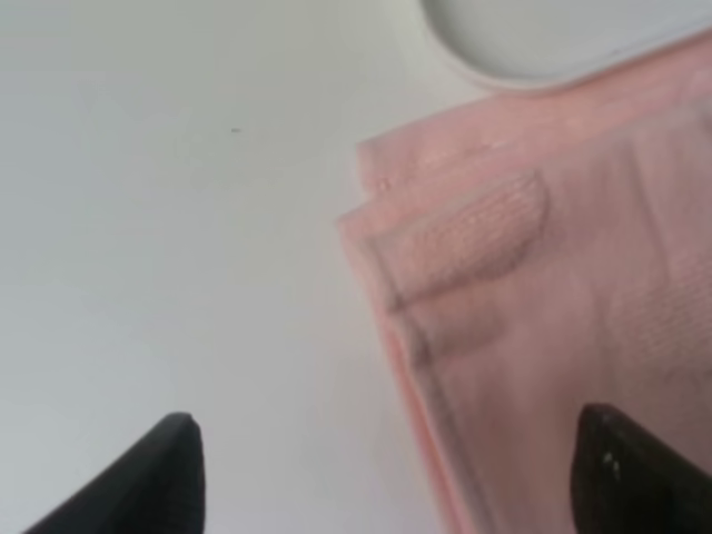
Point to the pink towel, then give the depth in cm.
Answer:
(524,310), 16.7 cm
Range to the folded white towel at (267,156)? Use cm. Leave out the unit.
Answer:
Not visible
